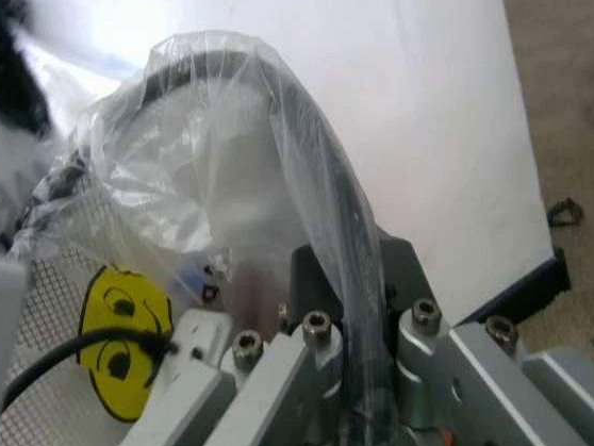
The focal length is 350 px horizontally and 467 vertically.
How far into the scene is point x=109, y=55, counting from the camera, in millimetres? Reply in plain English.
Answer: I'd say 378 millimetres.
If I'm looking through this camera, how far away is point x=32, y=46, in millimetres? Reply in plain English.
Answer: Close to 344 millimetres.
What is the true 3D distance from point x=109, y=55 to point x=435, y=115, in millimetres? Reply in plain English.
Answer: Best guess: 381 millimetres.
Please compute the straight-line distance between point x=363, y=148 and point x=302, y=127. [millimetres] Reply in plain English.
Answer: roughly 332 millimetres
distance camera point x=298, y=3
[millimetres] Reply in plain English.
Answer: It's about 384 millimetres away.
what is the distance from camera to point x=435, y=115 minus the distance to point x=302, y=127
[millimetres] Reply in plain English.
Answer: Around 317 millimetres deeper.
So how far is point x=358, y=99 from point x=298, y=3, in millimetres? Reply in plain English.
Answer: Just about 105 millimetres.
